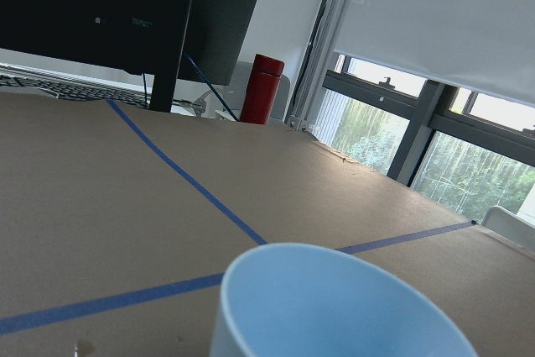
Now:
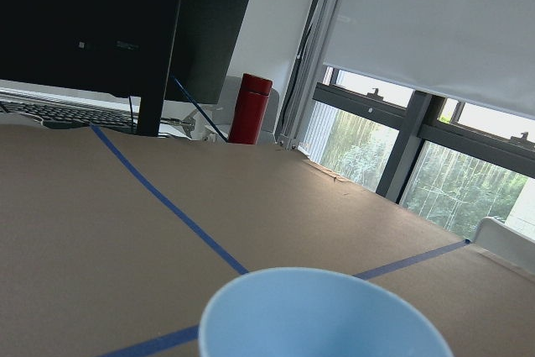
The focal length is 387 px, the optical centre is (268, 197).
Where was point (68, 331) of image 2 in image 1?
[89, 272]
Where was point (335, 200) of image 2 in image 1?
[343, 178]
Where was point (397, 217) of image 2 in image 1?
[404, 197]
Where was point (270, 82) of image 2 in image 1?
[282, 63]
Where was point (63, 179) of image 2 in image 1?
[80, 144]
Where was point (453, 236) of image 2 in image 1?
[459, 217]
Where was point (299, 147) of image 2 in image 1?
[309, 129]
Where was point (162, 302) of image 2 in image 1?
[176, 255]
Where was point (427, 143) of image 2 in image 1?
[437, 134]
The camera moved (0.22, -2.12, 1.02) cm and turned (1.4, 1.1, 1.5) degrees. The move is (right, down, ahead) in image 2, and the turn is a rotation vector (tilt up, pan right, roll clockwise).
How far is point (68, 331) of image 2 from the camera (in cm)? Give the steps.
In image 1: (89, 272)
Lens distortion: small
Without the rotation = (89, 272) rotated by (-1.4, -1.1, -1.5) degrees = (81, 287)
Parallax in y = 287 − 331 = -44 px
Pixels from centre = 287 − 197 = 90 px
Depth = (focal length × move down − pixels from centre × move ahead) ÷ parallax = (387 × (-2.12) − 90 × 1.02) ÷ (-44) = (-820.44 − 91.8) ÷ (-44) = -912.24 ÷ (-44) = 20.7 cm
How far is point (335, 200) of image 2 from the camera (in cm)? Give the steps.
In image 1: (343, 178)
Lens distortion: small
Without the rotation = (343, 178) rotated by (-1.4, -1.1, -1.5) degrees = (335, 186)
Parallax in y = 186 − 200 = -14 px
Pixels from centre = 186 − 197 = -11 px
Depth = (focal length × move down − pixels from centre × move ahead) ÷ parallax = (387 × (-2.12) − (-11) × 1.02) ÷ (-14) = (-820.44 − (-11.22)) ÷ (-14) = -809.22 ÷ (-14) = 57.8 cm
